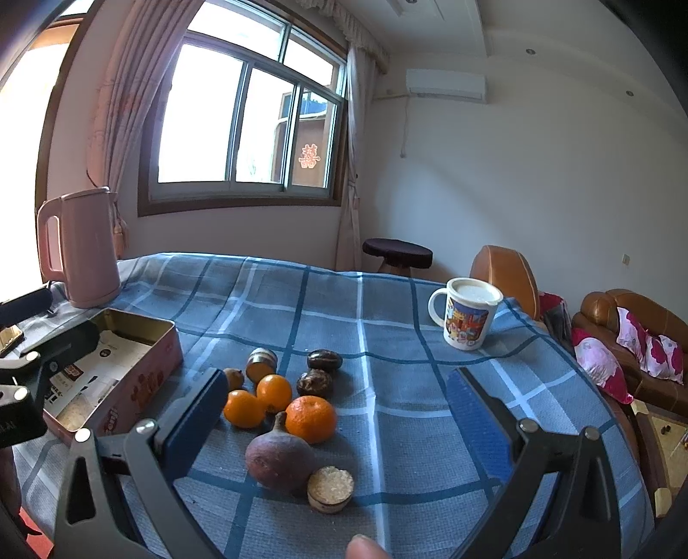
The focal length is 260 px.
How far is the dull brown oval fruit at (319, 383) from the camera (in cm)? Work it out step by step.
Actual size ≈ 3.8 cm
Edge pixels: (298, 381), (333, 385)
Apparent size = √((333 − 298)² + (385 − 381)²) = 35 px
Distance from the camera = focal length × actual size ÷ apparent size = 260 × 3.8 ÷ 35 = 28.2 cm
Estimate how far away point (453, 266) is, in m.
2.39
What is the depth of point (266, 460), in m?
0.15
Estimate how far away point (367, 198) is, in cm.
264.1
